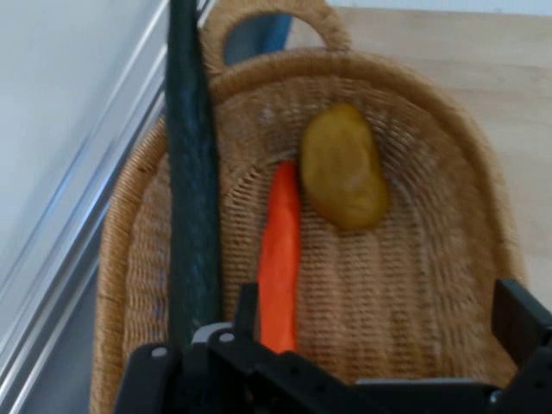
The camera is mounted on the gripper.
Query: distance from the long dark-green cucumber near (191, 173) to pixel (144, 66)? (Unit: millimetres)
Result: About 244 mm.
Query: From the camera, how far is the long dark-green cucumber near (191, 173)? (Unit: millimetres)
Result: About 345 mm.
Query: From the camera, how far is pixel (499, 368)? (Unit: millimetres)
Result: About 302 mm.
